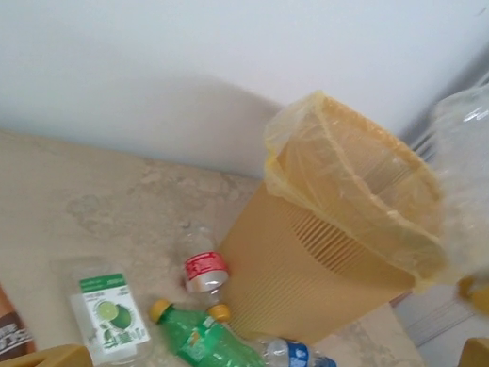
In this photo, with respect to the white-labelled bottle near (x=293, y=364), does the green bottle near (x=203, y=342) appear left or right?
[a] left
[b] right
[a]
Is 530 mm forward too short, in the sense that the gripper's fingertips would stop short of the white-labelled bottle near (x=293, y=364)?
[a] No
[b] Yes
[a]
Which vertical direction in the image leads the gripper away from the white-labelled bottle near (x=293, y=364)?
[a] down
[b] up
[b]
